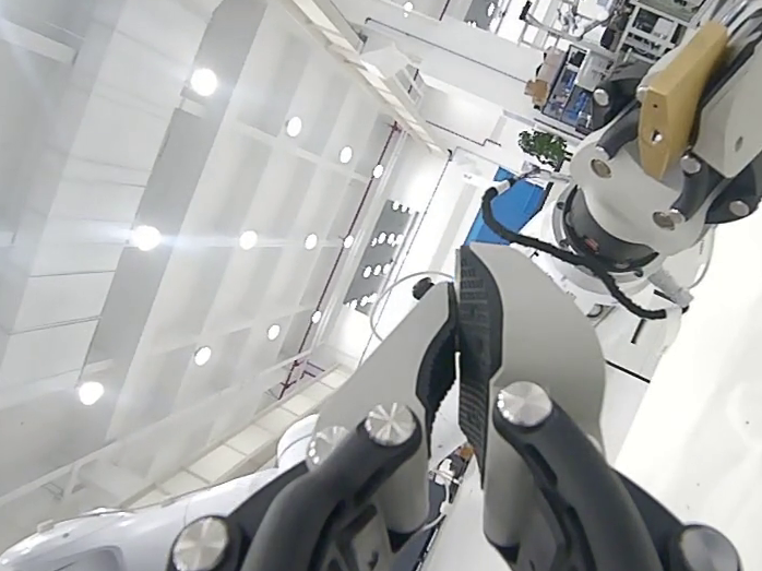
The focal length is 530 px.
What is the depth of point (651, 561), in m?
0.066
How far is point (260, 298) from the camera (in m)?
5.874
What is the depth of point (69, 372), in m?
3.908
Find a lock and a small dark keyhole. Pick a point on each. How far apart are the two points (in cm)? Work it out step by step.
Lock: at (678, 98), depth ~ 16.6 cm
Small dark keyhole: at (655, 134), depth ~ 18.0 cm
Gap across the image ~ 0.8 cm
Depth gap = 18.0 - 16.6 = 1.4 cm
Total distance = sqrt(gap across the image**2 + depth gap**2) = sqrt(0.8**2 + 1.4**2) = 1.6 cm
